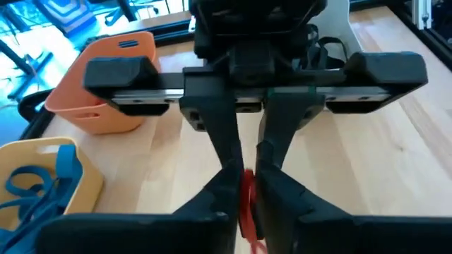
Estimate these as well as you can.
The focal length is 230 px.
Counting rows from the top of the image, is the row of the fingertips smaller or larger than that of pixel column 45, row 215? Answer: Smaller.
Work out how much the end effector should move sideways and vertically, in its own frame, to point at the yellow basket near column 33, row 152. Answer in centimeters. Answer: 28.8 centimeters to the left, 8.5 centimeters down.
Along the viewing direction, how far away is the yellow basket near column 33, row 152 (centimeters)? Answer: 32.2 centimeters.
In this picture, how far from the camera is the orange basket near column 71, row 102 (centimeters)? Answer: 40.3 centimeters.
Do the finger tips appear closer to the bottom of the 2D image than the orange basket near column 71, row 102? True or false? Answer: True.
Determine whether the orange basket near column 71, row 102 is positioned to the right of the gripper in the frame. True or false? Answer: False.
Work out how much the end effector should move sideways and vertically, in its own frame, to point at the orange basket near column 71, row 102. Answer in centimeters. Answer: 28.9 centimeters to the left, 3.8 centimeters down.
